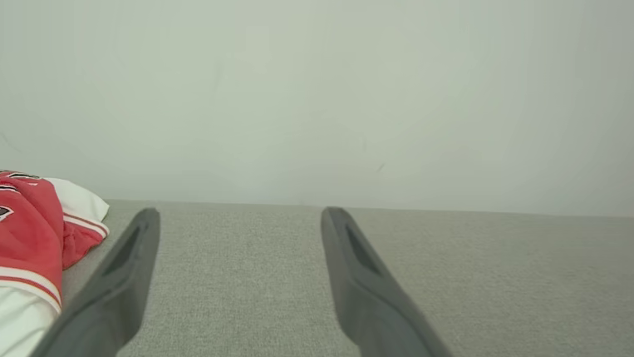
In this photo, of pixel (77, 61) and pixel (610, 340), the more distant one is pixel (77, 61).
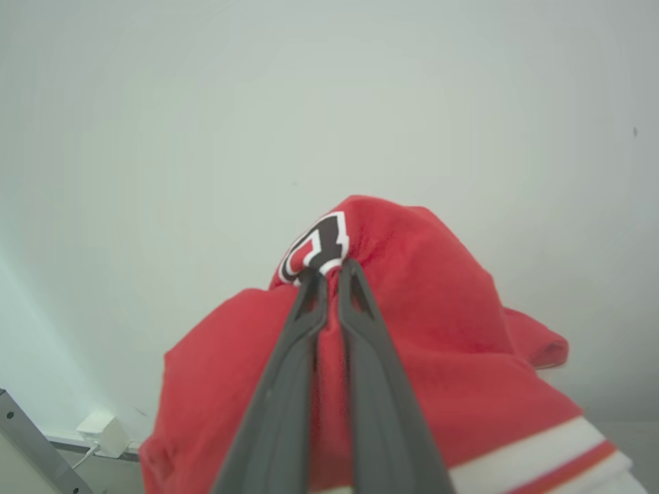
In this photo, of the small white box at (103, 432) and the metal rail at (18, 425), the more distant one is the small white box.
